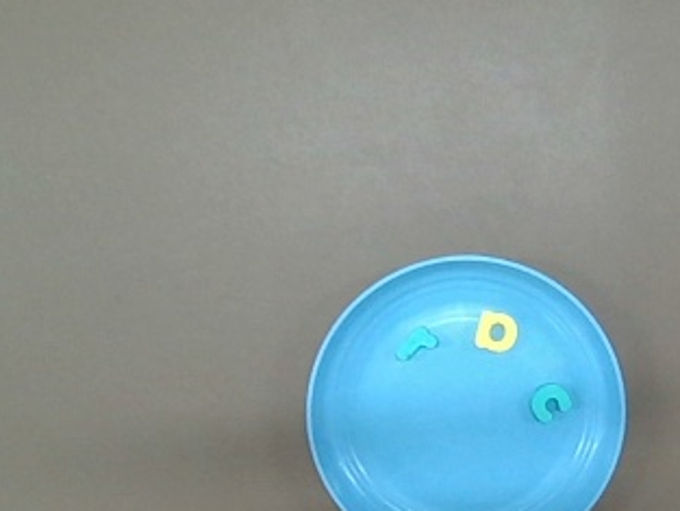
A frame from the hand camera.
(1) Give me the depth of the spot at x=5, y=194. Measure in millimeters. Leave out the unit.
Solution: 563
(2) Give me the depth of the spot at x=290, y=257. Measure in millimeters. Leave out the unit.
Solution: 544
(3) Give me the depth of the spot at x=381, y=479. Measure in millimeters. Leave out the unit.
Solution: 527
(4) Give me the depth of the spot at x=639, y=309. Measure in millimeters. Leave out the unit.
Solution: 519
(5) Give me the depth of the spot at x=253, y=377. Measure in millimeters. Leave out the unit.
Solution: 547
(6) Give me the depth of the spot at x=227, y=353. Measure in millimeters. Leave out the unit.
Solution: 549
